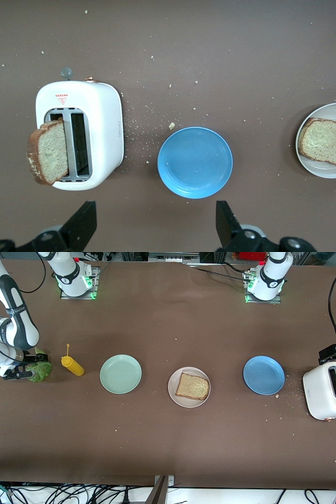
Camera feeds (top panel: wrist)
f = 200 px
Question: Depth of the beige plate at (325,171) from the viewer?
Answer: Approximately 53.6 cm.

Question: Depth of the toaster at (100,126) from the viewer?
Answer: Approximately 39.7 cm.

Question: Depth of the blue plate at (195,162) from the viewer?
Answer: Approximately 55.5 cm.

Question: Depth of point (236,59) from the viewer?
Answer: Approximately 51.3 cm.

